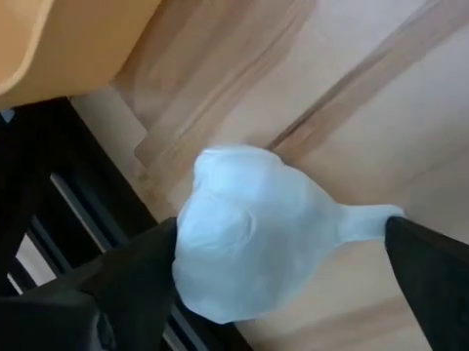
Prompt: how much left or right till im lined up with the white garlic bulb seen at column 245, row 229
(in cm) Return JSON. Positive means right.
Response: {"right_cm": -1.3}

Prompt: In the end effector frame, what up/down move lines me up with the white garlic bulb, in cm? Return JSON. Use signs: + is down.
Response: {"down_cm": -0.9}

